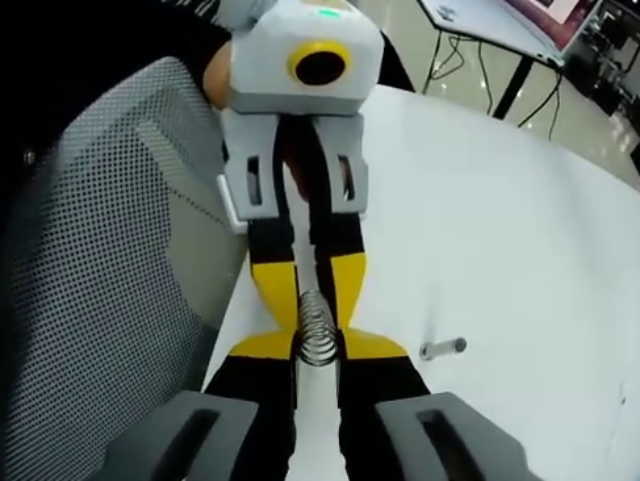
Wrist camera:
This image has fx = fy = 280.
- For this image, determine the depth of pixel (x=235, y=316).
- Approximately 23.3 cm.
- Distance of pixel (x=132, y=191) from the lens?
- Approximately 16.0 cm.
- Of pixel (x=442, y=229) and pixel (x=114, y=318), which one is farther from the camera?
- Pixel (x=442, y=229).
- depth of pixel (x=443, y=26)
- Approximately 28.5 cm.
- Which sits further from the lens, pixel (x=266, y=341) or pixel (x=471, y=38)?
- Pixel (x=471, y=38).
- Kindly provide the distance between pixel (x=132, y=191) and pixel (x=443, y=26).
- Approximately 43.4 cm.
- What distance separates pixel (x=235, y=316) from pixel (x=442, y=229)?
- Approximately 22.7 cm.
